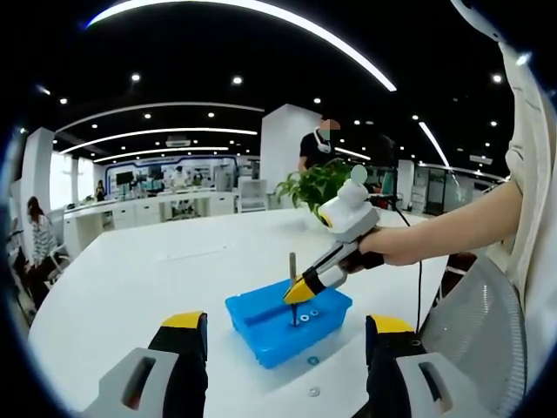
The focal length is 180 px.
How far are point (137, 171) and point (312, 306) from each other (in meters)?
6.003

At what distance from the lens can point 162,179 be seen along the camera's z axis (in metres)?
4.196

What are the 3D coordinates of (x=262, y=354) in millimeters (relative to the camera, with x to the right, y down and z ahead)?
(-31, 148, 174)

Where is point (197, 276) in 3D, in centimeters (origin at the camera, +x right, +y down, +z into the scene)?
(-23.2, 12.4, 40.9)

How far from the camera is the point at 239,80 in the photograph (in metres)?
2.024

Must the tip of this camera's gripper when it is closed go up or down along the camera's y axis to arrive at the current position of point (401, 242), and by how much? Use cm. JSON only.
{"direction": "up", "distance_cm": 3.8}

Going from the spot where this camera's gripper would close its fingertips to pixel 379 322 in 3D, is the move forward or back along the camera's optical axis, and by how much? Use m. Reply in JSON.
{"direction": "back", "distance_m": 0.029}

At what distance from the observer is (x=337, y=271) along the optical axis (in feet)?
0.751

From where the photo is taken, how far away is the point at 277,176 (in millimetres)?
3266

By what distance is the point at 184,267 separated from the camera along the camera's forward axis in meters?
0.442

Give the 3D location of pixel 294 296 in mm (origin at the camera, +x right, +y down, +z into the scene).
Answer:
(8, 99, 250)

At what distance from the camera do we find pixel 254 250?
0.599 metres

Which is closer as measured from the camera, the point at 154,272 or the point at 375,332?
the point at 375,332

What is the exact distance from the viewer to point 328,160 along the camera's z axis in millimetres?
1706

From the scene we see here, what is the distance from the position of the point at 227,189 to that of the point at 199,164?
7.402 ft

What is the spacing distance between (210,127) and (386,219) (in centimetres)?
482.6

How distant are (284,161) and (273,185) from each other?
0.532 m

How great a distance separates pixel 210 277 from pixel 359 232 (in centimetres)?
36.2

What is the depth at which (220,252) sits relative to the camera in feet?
1.876

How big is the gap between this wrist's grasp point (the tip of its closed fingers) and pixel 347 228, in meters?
0.148

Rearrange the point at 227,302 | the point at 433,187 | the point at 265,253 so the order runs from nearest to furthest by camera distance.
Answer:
the point at 227,302 → the point at 265,253 → the point at 433,187

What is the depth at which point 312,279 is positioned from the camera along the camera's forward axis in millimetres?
242

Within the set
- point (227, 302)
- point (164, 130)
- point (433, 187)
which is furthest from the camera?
point (433, 187)

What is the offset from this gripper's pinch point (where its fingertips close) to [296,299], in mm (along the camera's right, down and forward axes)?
(7, 45, 135)

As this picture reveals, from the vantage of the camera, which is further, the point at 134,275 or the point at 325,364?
the point at 134,275

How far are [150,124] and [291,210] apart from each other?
461.3cm

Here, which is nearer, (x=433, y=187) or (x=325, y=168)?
(x=325, y=168)
